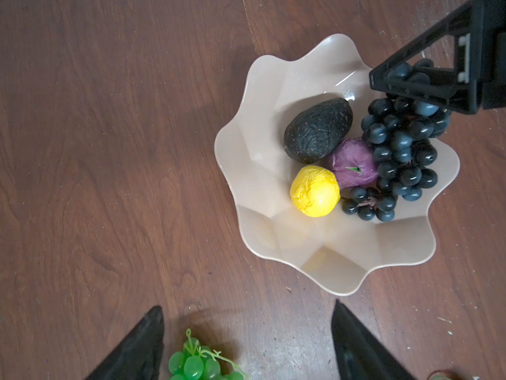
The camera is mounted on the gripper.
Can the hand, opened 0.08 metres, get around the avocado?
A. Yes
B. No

A.

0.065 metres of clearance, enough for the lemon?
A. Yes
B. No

A.

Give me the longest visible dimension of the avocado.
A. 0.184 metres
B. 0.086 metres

B.

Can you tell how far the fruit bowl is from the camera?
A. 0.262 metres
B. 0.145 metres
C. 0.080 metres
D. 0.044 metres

A.

